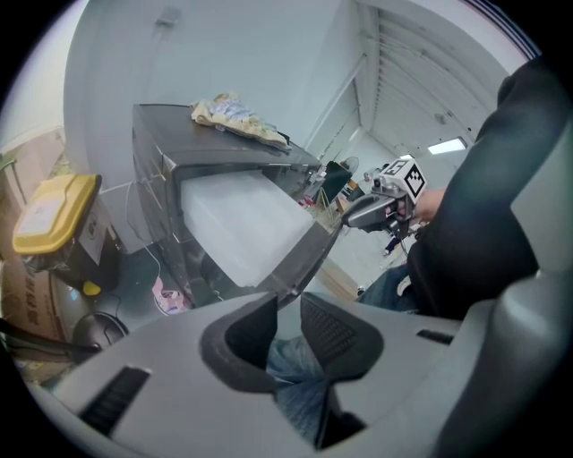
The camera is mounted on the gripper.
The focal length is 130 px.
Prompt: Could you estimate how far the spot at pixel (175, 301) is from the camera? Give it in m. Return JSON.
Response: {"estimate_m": 0.48}

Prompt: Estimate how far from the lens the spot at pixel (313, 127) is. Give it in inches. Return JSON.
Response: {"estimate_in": 65}

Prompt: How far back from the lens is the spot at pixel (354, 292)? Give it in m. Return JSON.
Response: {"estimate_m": 1.69}

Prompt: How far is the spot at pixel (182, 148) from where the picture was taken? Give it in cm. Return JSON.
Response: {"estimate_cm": 15}

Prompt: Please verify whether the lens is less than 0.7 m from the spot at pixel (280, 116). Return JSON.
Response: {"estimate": false}

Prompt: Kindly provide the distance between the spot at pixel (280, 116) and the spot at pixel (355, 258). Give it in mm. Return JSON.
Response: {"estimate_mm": 2535}

